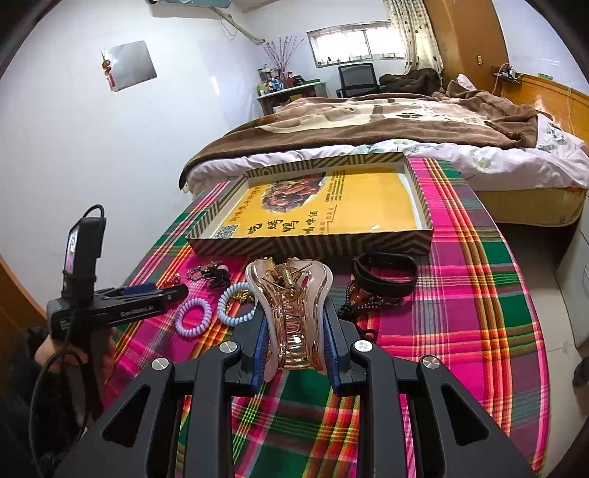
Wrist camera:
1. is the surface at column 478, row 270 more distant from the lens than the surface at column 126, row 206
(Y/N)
N
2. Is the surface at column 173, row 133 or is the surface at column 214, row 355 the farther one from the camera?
The surface at column 173, row 133, by depth.
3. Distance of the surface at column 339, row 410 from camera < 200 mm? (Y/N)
Y
